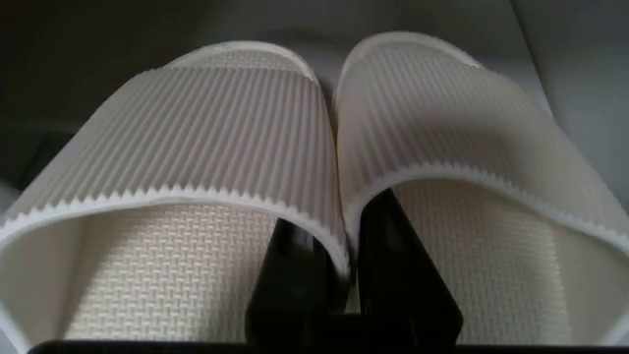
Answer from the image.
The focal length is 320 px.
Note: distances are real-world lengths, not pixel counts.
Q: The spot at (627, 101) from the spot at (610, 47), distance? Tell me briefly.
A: That's roughly 5 centimeters.
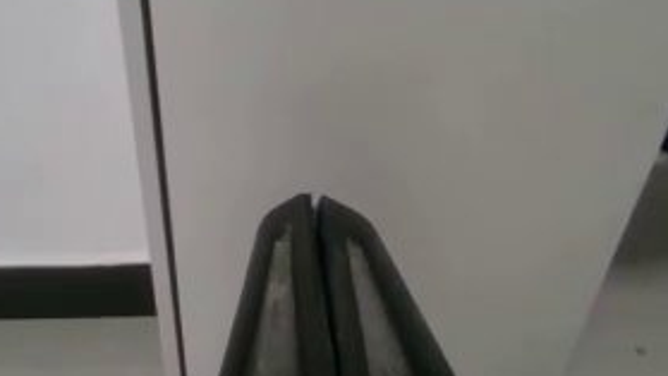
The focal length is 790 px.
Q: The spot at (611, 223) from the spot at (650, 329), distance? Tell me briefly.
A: That's roughly 26 centimeters.
